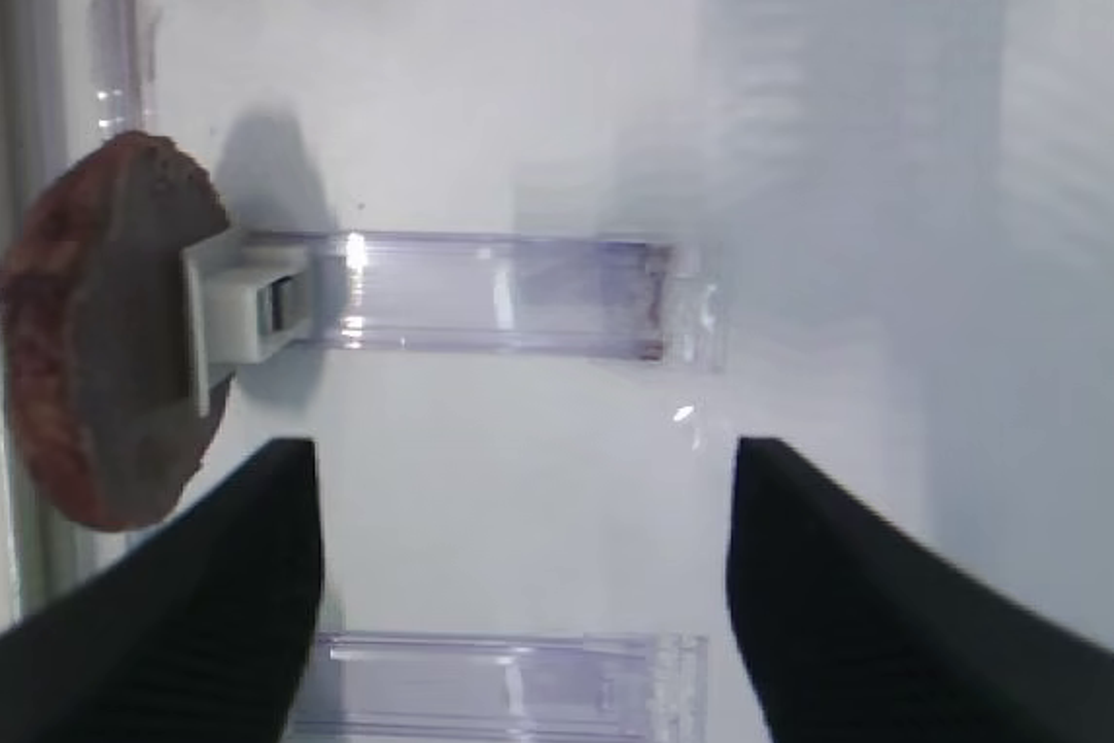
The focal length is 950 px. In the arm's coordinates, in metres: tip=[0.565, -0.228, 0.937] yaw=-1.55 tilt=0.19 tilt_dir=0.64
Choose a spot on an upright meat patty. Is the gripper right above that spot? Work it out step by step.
Upright meat patty: pixel (102, 335)
Spot straight below the gripper: (578, 274)
Error right in the image ≈ -0.093 m
Error up in the image ≈ 0.001 m
Image right, in the arm's axes = (cos(yaw), sin(yaw)) = (cos(-1.55), sin(-1.55)) = (0.021, -1.000)
Image up, in the arm's axes = (-sin(yaw), cos(yaw)) = (1.000, 0.021)
Move = error right × image right + error up × image up = -0.093 × (0.021, -1.000) + 0.001 × (1.000, 0.021) = (-0.001, 0.093) m
Goal = tip + move = (0.565, -0.228) + (-0.001, 0.093) = (0.564, -0.135) m
Length of the move = √((-0.001)² + 0.093²) = 0.093 m
Lined up (within 0.02 m)? 0.093 ≥ 0.02, so no
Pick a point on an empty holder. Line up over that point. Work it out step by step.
Empty holder: pixel (502, 693)
Spot straight below the gripper: (578, 274)
Error right in the image ≈ -0.022 m
Error up in the image ≈ -0.137 m
Image right, in the arm's axes = (cos(yaw), sin(yaw)) = (cos(-1.55), sin(-1.55)) = (0.021, -1.000)
Image up, in the arm's axes = (-sin(yaw), cos(yaw)) = (1.000, 0.021)
Move = error right × image right + error up × image up = -0.022 × (0.021, -1.000) + (-0.137) × (1.000, 0.021) = (-0.137, 0.019) m
Goal = tip + move = (0.565, -0.228) + (-0.137, 0.019) = (0.428, -0.209) m
Length of the move = √((-0.137)² + 0.019²) = 0.138 m
Lined up already (within 0.02 m)? 0.138 ≥ 0.02, so no
